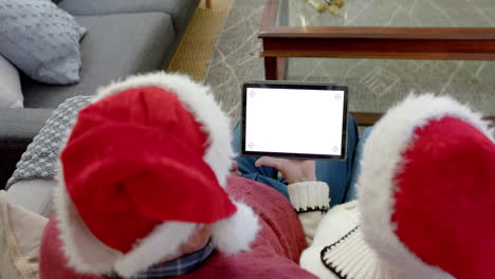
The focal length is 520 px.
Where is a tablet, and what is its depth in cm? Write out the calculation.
Location: (294, 119)
Edges: (242, 116), (346, 124)
Apparent size = √((346 - 242)² + (124 - 116)²) = 104 px
Real size ≈ 24.5 cm
Depth = focal length × real size / apparent size = 520 × 24.5 / 104 = 122.5 cm
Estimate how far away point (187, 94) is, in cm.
82.0
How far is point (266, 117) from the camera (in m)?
1.228
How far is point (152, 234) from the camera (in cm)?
75.6
